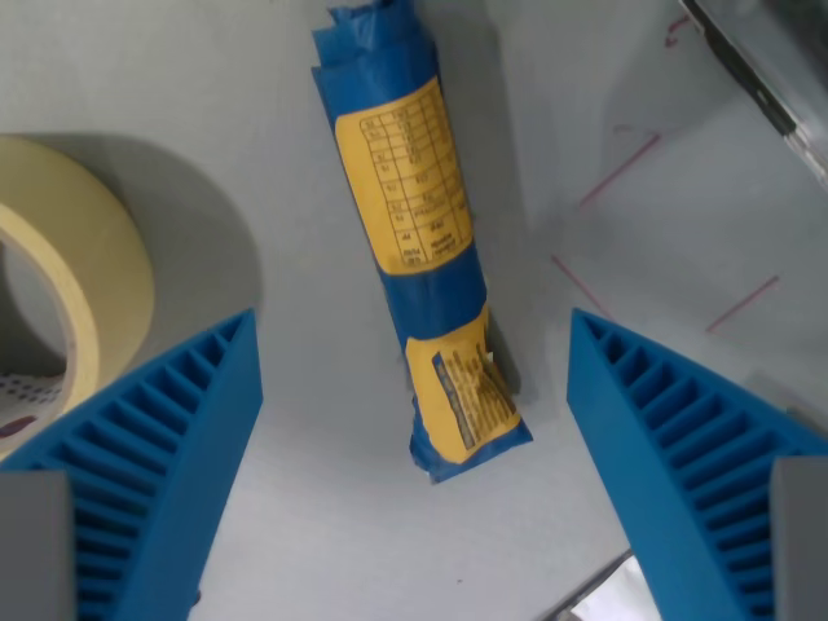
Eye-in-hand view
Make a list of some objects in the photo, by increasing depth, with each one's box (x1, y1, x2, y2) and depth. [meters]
- blue and yellow tube: [313, 0, 532, 483], 0.210 m
- clear plastic container: [684, 0, 828, 186], 0.222 m
- masking tape roll: [0, 137, 154, 459], 0.229 m

